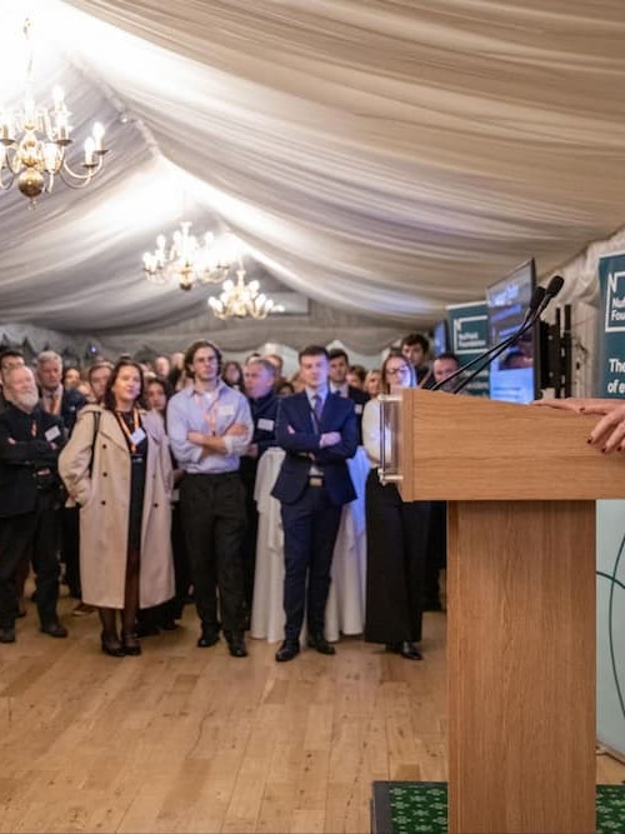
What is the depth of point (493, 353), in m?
1.896
